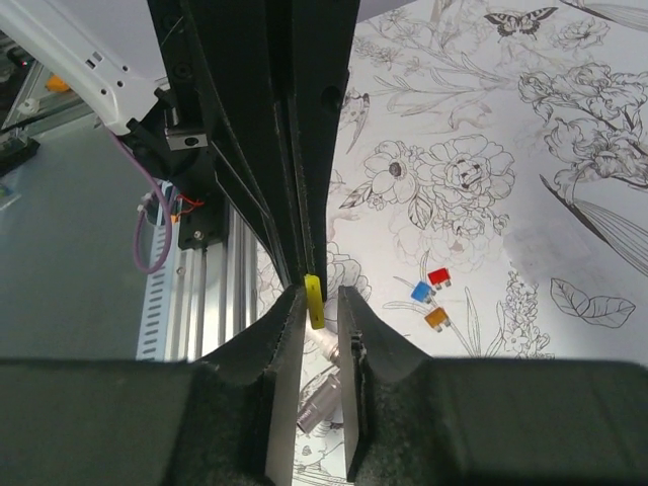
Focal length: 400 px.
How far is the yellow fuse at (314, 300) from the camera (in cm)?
15.1
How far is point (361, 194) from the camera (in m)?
0.484
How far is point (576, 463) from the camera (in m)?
0.030
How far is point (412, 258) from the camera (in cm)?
42.2
